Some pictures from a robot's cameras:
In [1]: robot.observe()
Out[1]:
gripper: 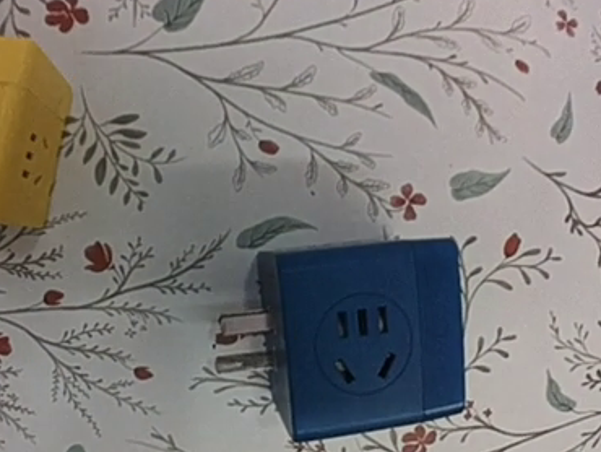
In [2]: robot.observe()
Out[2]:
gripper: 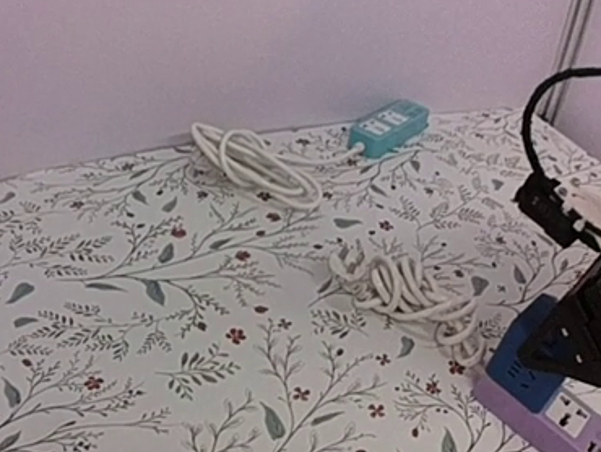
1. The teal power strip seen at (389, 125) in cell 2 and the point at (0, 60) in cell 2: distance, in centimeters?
about 50 centimetres
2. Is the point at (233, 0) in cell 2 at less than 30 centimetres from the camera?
no
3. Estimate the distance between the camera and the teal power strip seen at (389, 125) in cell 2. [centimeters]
about 76 centimetres
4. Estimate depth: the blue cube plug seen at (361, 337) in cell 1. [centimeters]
about 16 centimetres
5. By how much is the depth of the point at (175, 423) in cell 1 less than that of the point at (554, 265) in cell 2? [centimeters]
40 centimetres
